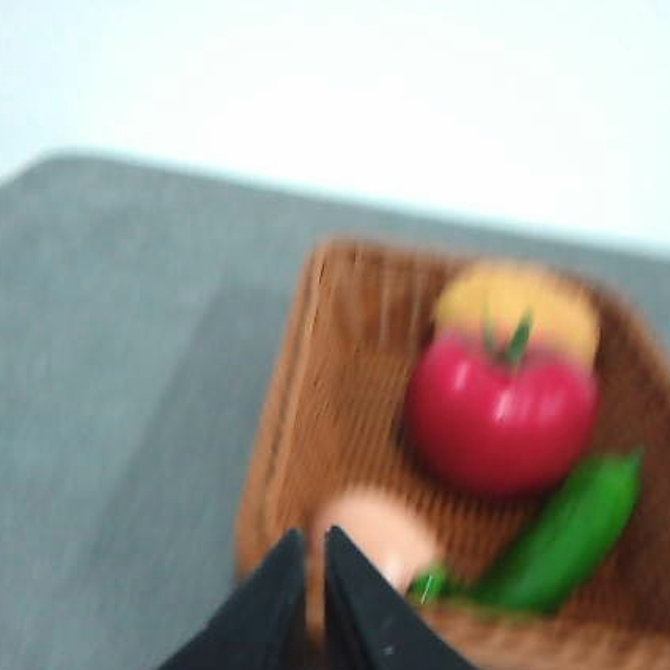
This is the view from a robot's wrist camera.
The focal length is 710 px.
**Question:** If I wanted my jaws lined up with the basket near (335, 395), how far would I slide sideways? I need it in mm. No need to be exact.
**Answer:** 10 mm to the right

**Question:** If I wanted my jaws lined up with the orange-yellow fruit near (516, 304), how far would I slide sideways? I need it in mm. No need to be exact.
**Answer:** 112 mm to the right

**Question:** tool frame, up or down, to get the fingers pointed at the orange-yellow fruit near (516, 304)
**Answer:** down

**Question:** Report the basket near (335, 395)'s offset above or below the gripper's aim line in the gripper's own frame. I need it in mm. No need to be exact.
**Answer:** 73 mm down

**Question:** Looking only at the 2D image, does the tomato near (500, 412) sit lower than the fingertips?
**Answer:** no

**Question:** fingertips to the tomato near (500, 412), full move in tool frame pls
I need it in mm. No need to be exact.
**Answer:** 83 mm to the right, 57 mm down and 193 mm forward

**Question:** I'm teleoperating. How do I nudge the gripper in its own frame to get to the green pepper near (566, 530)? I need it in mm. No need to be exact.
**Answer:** 101 mm to the right, 89 mm down and 146 mm forward

